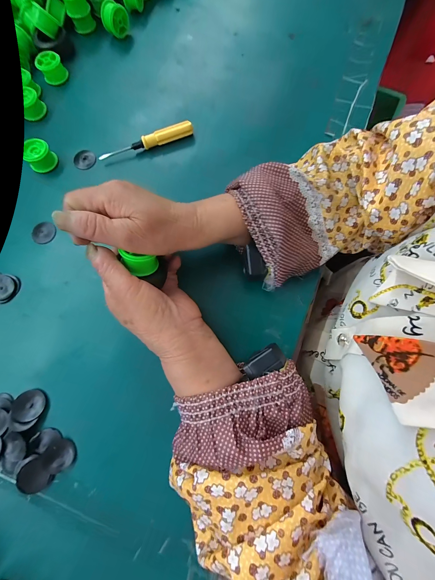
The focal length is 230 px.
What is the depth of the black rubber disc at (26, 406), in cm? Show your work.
Opposite edges: (11, 405), (46, 405)
Real size across the line of sight: about 3.5 cm
Size in the image = 46 - 11 = 35 px
Distance = focal length * real size / size in the image = 230 * 3.5 / 35 = 23.0 cm
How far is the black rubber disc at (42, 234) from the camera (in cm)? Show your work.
Opposite edges: (31, 233), (56, 233)
Real size across the line of sight: about 3.0 cm
Size in the image = 56 - 31 = 25 px
Distance = focal length * real size / size in the image = 230 * 3.0 / 25 = 27.6 cm
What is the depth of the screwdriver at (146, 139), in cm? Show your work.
Opposite edges: (98, 158), (193, 126)
Real size across the line of sight: about 12.9 cm
Size in the image = sqrt((193 - 98)^2 + (158 - 126)^2) = 100 px
Distance = focal length * real size / size in the image = 230 * 12.9 / 100 = 29.7 cm
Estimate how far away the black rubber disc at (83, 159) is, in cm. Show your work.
Opposite edges: (73, 160), (96, 160)
Real size across the line of sight: about 3.1 cm
Size in the image = 96 - 73 = 23 px
Distance = focal length * real size / size in the image = 230 * 3.1 / 23 = 31.0 cm
